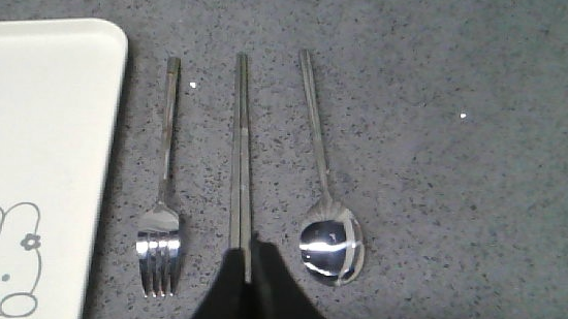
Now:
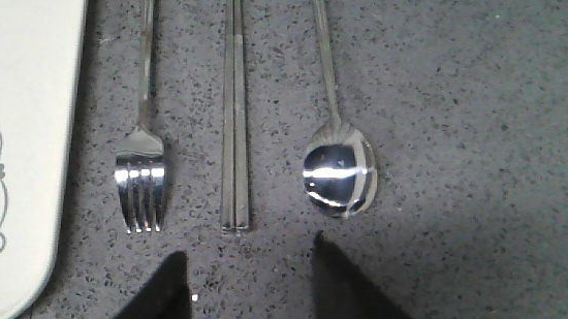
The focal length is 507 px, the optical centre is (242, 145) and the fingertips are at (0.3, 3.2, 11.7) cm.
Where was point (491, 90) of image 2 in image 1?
[460, 176]
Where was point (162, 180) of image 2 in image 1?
[177, 250]
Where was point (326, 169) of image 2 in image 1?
[320, 243]
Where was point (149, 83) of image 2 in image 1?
[168, 168]
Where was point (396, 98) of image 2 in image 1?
[379, 182]
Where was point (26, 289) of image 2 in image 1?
out of view
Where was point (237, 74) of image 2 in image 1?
[243, 160]
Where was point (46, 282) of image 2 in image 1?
out of view
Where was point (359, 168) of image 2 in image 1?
[349, 242]
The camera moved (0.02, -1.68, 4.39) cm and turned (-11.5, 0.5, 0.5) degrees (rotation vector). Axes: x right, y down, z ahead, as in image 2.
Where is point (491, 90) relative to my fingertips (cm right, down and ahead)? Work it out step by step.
Same point in image 1: (460, 176)
Lens distortion: small
Without the rotation = (460, 176) rotated by (11.5, -0.5, -0.5) degrees = (456, 72)
Disparity in x = 456 - 491 = -35 px
Pixels from centre = 456 - 242 = 214 px
Depth = (focal length * move right - pixels from centre * move ahead) / disparity = (507 * 0.02 - 214 * 4.39) / (-35) = (10.14 - 939.46) / (-35) = -929.32 / (-35) = 26.6 cm
Right of the camera: about 12.8 cm
Down from the camera: about -2.8 cm
From the fingertips = (right, down, depth) - fingertips = (12.8, -2.8, 26.6) - (0.3, 3.2, 11.7) = (12.5, -6.0, 14.9) cm
Would the fingertips close on that exact spot? no
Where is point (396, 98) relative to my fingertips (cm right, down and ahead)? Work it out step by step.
Same point in image 1: (379, 182)
Lens distortion: small
Without the rotation = (379, 182) rotated by (11.5, -0.5, -0.5) degrees = (375, 79)
Disparity in x = 375 - 396 = -21 px
Pixels from centre = 375 - 242 = 133 px
Depth = (focal length * move right - pixels from centre * move ahead) / disparity = (507 * 0.02 - 133 * 4.39) / (-21) = (10.14 - 583.87) / (-21) = -573.73 / (-21) = 27.3 cm
Right of the camera = (x - centre x) * depth / focal length = (396 - 242) * 27.3 / 507 = 8.3 cm
Down from the camera = (y - centre y) * depth / focal length = (98 - 145) * 27.3 / 507 = -2.5 cm
From the fingertips = (right, down, depth) - fingertips = (8.3, -2.5, 27.3) - (0.3, 3.2, 11.7) = (8.0, -5.7, 15.6) cm
Would the fingertips close on that exact spot? no
